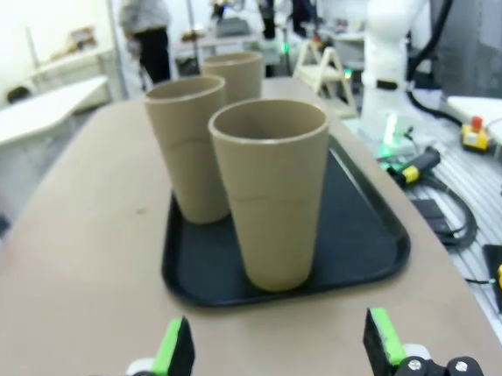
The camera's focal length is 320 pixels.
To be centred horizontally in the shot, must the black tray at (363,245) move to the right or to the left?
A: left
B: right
A
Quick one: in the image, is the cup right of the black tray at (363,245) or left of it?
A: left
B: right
A
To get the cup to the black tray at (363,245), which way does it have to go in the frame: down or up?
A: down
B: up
A
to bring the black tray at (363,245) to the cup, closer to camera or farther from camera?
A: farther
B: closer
B
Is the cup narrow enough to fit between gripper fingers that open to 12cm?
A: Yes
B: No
A
